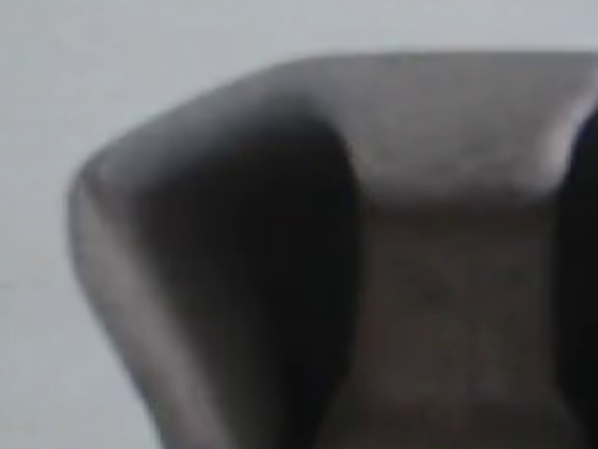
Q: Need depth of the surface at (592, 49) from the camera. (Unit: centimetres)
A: 31.6 cm
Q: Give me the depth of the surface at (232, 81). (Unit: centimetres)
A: 29.4 cm
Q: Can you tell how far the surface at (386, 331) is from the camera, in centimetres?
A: 8.9 cm
